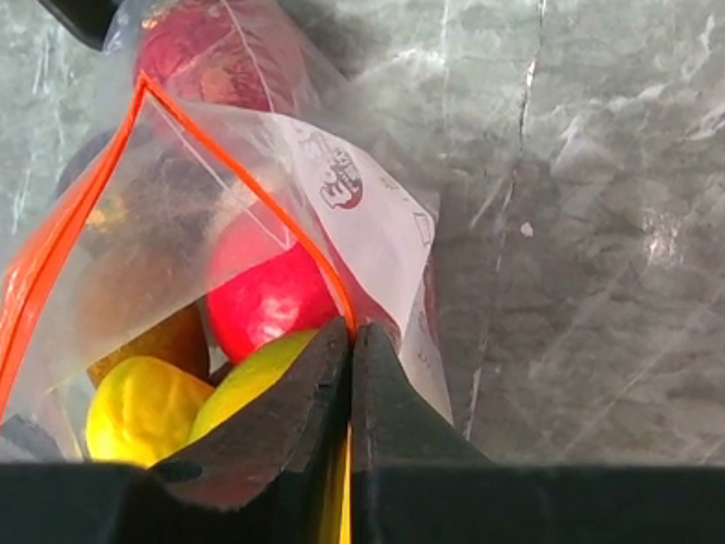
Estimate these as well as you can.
Prompt: Estimate depth: the spot at <696, 341>.
a. 2.5 inches
b. 4.9 inches
c. 9.7 inches
d. 1.3 inches
Response: c

Prompt: The spot at <409, 482> vs the spot at <172, 463>, which is nearer the lens?
a. the spot at <172, 463>
b. the spot at <409, 482>
Response: b

Prompt: What is the Euclidean distance between the spot at <431, 47> and the spot at <722, 60>?
a. 12.1 inches
b. 3.9 inches
c. 21.2 inches
d. 6.9 inches
Response: b

Prompt: What's the camera's distance to the spot at <128, 482>?
a. 1.3 inches
b. 2.4 inches
Response: a

Prompt: which of the spot at <722, 60> and the spot at <431, 47> does the camera see from farther away
a. the spot at <431, 47>
b. the spot at <722, 60>
Response: a

Prompt: depth of the spot at <272, 97>
a. 9.6 inches
b. 14.8 inches
c. 22.9 inches
d. 35.4 inches
Response: a

Prompt: How far from the spot at <272, 97> is the spot at <696, 341>?
a. 2.8 inches
b. 4.3 inches
c. 10.0 inches
d. 6.5 inches
Response: d

